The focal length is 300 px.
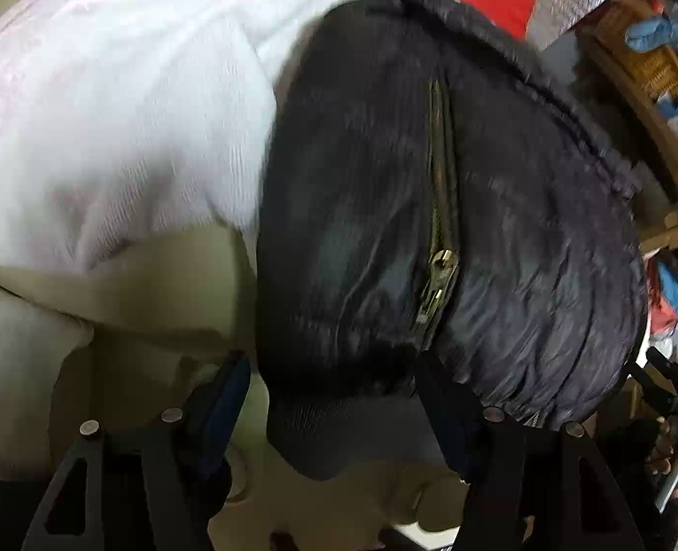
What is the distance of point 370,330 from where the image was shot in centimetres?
10.5

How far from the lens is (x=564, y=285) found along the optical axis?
150 millimetres

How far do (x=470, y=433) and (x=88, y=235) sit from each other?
146 mm

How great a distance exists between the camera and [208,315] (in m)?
0.111

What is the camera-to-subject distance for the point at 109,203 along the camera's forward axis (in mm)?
88

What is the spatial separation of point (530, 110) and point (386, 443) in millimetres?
250

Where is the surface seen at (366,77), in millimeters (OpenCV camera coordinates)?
(14, -95, 121)

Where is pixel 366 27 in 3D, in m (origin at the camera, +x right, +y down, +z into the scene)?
(0.018, -0.149, 0.135)

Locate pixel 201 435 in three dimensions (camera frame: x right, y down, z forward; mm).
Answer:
(-35, 41, 63)

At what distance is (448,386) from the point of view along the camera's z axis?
0.290 ft

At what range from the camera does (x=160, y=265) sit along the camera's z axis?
0.102m

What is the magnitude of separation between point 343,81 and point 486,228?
9.5cm

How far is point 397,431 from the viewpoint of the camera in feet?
0.375

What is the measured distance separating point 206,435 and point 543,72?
0.342 metres

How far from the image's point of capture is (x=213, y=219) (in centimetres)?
10.3

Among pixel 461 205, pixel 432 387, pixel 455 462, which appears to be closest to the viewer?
pixel 455 462

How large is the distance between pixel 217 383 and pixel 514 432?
9.0 centimetres

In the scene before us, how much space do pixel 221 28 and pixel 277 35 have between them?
0.115ft

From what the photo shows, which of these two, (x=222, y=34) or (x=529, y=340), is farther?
(x=529, y=340)

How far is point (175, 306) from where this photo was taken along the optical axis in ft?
0.348

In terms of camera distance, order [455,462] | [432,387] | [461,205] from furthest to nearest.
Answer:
[461,205], [432,387], [455,462]

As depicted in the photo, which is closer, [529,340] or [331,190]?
[331,190]

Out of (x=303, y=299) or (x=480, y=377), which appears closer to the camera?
(x=303, y=299)
